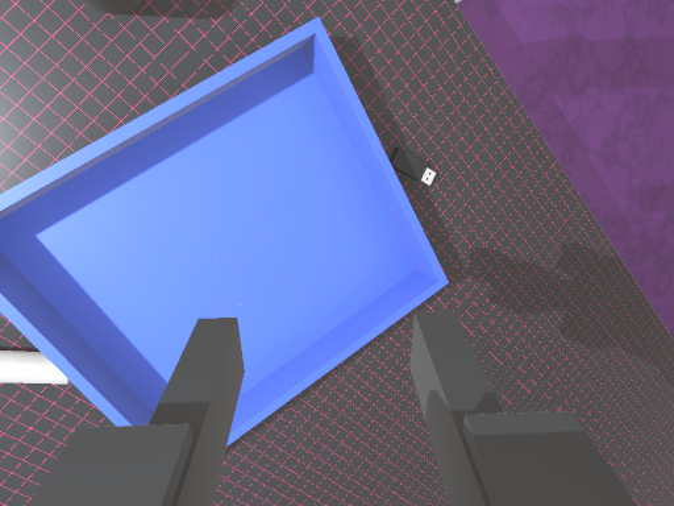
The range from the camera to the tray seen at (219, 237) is 316 millimeters.
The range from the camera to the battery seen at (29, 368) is 276 millimeters.
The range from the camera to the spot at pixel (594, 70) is 1504 millimeters.
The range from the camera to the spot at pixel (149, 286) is 307 millimeters.
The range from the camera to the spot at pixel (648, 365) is 531 millimeters.
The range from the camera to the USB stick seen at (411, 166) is 350 millimeters.
